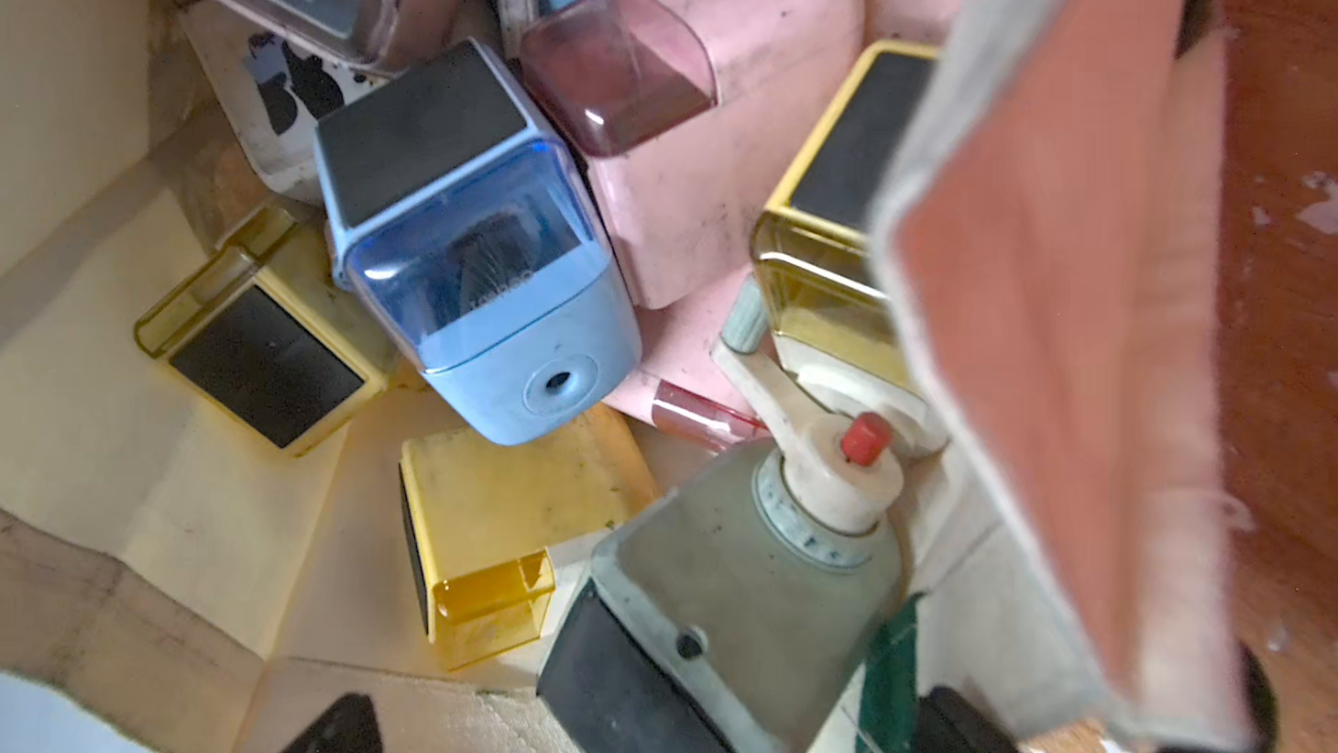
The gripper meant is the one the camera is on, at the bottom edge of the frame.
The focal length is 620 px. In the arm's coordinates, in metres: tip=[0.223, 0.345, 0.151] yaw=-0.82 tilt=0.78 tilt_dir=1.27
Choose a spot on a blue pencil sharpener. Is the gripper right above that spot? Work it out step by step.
Blue pencil sharpener: at (469, 239)
Spot straight below the gripper: (826, 608)
Offset right in the picture ≈ -0.043 m
Offset up in the picture ≈ 0.083 m
Picture right, in the arm's axes = (cos(yaw), sin(yaw)) = (cos(-0.82), sin(-0.82)) = (0.682, -0.731)
Picture up, in the arm's axes = (-sin(yaw), cos(yaw)) = (0.731, 0.682)
Move = offset right * picture right + offset up * picture up = -0.043 * (0.682, -0.731) + 0.083 * (0.731, 0.682) = (0.031, 0.088) m
New position = tip + move = (0.223, 0.345) + (0.031, 0.088) = (0.254, 0.433) m
Distance to move = sqrt(0.031^2 + 0.088^2) = 0.093 m
Lined up (within 0.02 m)? 0.093 >= 0.02, so no
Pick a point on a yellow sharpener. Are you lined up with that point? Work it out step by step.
Yellow sharpener: at (261, 335)
Spot straight below the gripper: (826, 608)
Offset right in the picture ≈ -0.131 m
Offset up in the picture ≈ 0.076 m
Picture right, in the arm's axes = (cos(yaw), sin(yaw)) = (cos(-0.82), sin(-0.82)) = (0.682, -0.731)
Picture up, in the arm's axes = (-sin(yaw), cos(yaw)) = (0.731, 0.682)
Move = offset right * picture right + offset up * picture up = -0.131 * (0.682, -0.731) + 0.076 * (0.731, 0.682) = (-0.034, 0.148) m
New position = tip + move = (0.223, 0.345) + (-0.034, 0.148) = (0.189, 0.493) m
Distance to move = sqrt((-0.034)^2 + 0.148^2) = 0.152 m
Lined up (within 0.02 m)? 0.152 >= 0.02, so no
